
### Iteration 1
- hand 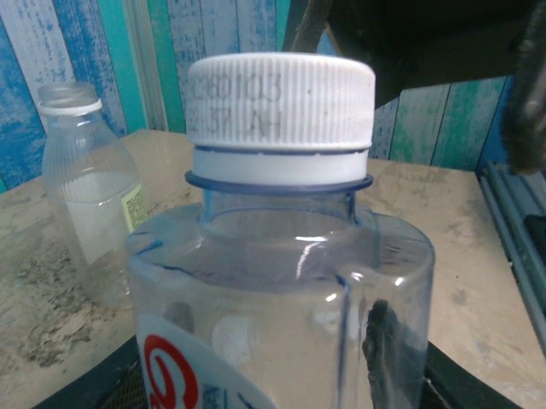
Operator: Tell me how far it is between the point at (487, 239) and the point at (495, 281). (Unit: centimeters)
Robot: 8.0
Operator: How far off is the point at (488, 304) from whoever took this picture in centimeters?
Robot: 32.1
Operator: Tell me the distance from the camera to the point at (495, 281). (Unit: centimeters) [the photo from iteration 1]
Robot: 34.7

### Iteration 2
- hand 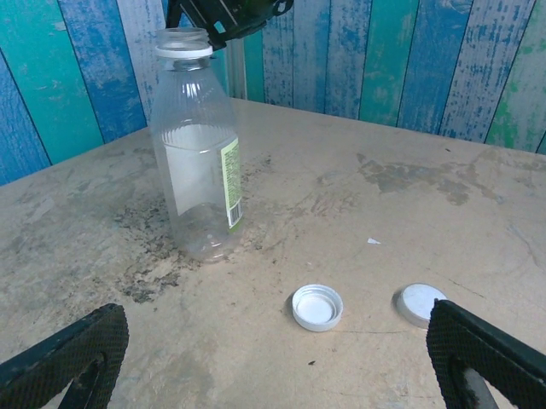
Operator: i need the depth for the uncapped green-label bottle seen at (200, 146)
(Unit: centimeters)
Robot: 25.7
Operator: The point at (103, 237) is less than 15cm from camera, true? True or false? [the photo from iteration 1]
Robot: False

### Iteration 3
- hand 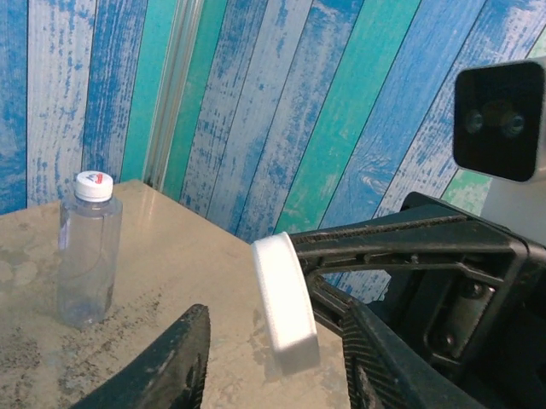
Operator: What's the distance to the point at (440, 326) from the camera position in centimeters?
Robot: 11.9
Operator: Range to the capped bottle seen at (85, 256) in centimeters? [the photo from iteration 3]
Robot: 32.8
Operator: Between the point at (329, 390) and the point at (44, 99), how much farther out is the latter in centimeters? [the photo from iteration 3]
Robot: 7.1
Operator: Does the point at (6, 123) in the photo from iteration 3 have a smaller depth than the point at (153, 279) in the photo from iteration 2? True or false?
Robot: False
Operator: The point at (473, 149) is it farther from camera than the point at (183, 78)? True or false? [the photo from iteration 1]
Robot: False
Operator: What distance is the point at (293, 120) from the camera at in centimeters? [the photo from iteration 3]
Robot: 61.3
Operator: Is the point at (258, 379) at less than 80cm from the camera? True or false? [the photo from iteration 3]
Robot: True
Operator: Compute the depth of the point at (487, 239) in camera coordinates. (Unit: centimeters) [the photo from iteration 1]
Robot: 41.1
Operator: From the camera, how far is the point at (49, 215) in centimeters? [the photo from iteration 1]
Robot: 45.8
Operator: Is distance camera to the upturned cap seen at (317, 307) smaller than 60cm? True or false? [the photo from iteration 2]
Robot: True
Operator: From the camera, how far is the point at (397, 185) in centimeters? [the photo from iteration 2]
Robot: 44.3
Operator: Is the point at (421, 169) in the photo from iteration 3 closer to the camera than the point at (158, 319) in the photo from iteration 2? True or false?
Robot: False
